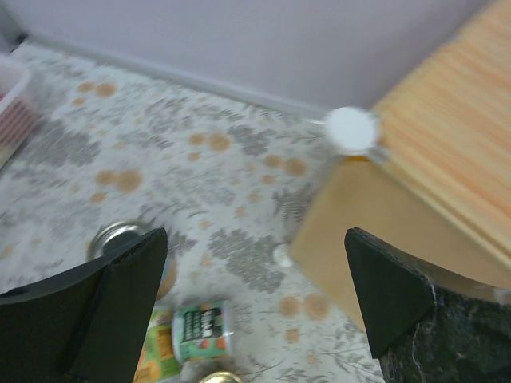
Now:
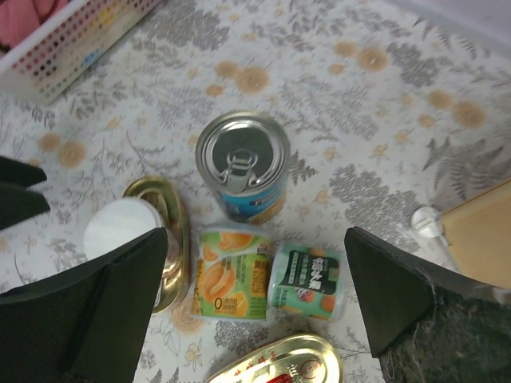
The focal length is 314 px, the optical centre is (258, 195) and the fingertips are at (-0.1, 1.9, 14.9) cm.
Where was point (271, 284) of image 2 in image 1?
[174, 345]
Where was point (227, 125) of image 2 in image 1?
[109, 235]
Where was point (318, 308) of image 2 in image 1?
[215, 349]
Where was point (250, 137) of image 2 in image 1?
[129, 238]
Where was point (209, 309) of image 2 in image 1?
out of view
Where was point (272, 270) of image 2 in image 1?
[173, 333]
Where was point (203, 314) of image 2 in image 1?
out of view
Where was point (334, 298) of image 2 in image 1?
[224, 338]
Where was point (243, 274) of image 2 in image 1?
[150, 345]
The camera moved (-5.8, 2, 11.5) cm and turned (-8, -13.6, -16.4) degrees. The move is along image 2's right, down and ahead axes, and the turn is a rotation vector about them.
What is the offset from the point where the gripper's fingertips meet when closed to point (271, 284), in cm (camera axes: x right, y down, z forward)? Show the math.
In image 1: (174, 345)
Lens distortion: small
Without the rotation = (174, 345) rotated by (8, 13.6, 16.4) degrees = (223, 273)
Parallax in x = 223 - 271 = -48 px
Pixels from centre = 223 - 258 = -35 px
Depth = (focal length × move right - pixels from centre × move ahead) / parallax = (314 × (-5.8) - (-35) × 11.5) / (-48) = (-1821.2 - (-402.5)) / (-48) = -1418.7 / (-48) = 29.6 cm
Right of the camera = (x - centre x) × depth / focal length = (271 - 258) × 29.6 / 314 = 1.2 cm
Down from the camera = (y - centre y) × depth / focal length = (284 - 195) × 29.6 / 314 = 8.4 cm
From the fingertips = (right, down, depth) - fingertips = (1.2, 8.4, 29.6) - (-0.1, 1.9, 14.9) = (1.3, 6.5, 14.7) cm
Between the fingers? no
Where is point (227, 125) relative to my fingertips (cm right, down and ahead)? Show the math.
In image 1: (109, 235)
Lens distortion: small
Without the rotation = (109, 235) rotated by (8, 13.6, 16.4) degrees = (193, 160)
Parallax in y = 160 - 125 = 35 px
Pixels from centre = 160 - 195 = -35 px
Depth = (focal length × move down - pixels from centre × move ahead) / parallax = (314 × 2 - (-35) × 11.5) / 35 = (628 - (-402.5)) / 35 = 1030.5 / 35 = 29.4 cm
Right of the camera = (x - centre x) × depth / focal length = (227 - 258) × 29.4 / 314 = -2.9 cm
Down from the camera = (y - centre y) × depth / focal length = (125 - 195) × 29.4 / 314 = -6.6 cm
From the fingertips = (right, down, depth) - fingertips = (-2.9, -6.6, 29.4) - (-0.1, 1.9, 14.9) = (-2.8, -8.5, 14.5) cm
Between the fingers? no
